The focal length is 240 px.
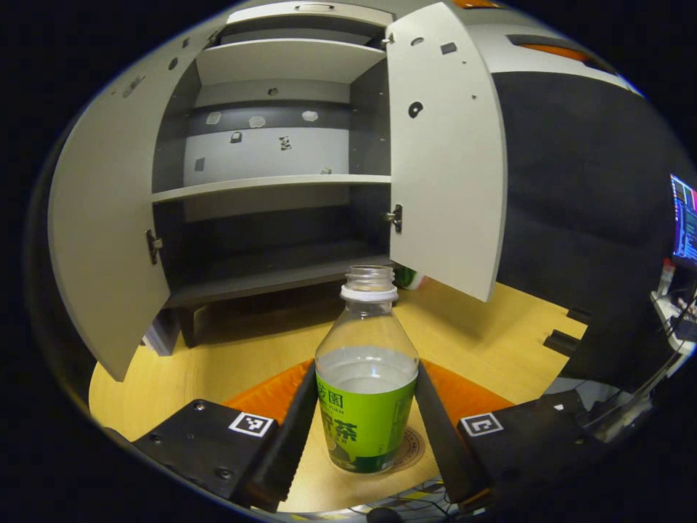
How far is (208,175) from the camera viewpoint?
0.508 m

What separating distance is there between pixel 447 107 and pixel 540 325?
0.531 metres

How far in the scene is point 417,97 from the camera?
0.312 metres

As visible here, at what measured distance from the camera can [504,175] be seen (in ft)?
0.730

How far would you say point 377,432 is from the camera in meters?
0.098

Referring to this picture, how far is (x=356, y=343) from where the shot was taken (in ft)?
0.368

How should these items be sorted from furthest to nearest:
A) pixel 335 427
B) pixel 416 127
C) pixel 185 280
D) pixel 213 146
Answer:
pixel 213 146 → pixel 185 280 → pixel 416 127 → pixel 335 427

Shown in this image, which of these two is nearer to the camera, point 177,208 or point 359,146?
point 177,208

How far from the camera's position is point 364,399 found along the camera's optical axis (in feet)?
0.316

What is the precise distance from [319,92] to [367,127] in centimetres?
24.3

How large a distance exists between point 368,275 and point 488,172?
24.5cm

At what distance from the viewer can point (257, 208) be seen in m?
0.595

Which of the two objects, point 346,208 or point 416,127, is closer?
point 416,127

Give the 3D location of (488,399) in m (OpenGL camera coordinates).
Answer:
(0.065, -0.075, -0.076)

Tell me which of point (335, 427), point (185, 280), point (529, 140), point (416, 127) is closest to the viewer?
point (335, 427)

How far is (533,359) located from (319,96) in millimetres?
925

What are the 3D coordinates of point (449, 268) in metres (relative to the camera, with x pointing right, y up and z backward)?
(0.154, -0.012, -0.333)

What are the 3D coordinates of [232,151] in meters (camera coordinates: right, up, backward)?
(-0.322, 0.338, -0.510)

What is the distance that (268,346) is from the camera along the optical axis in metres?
0.380

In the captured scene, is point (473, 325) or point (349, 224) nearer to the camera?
point (473, 325)

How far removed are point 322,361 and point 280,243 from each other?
58.5 centimetres

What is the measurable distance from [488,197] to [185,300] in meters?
0.508

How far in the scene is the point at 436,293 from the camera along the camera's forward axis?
0.561 meters
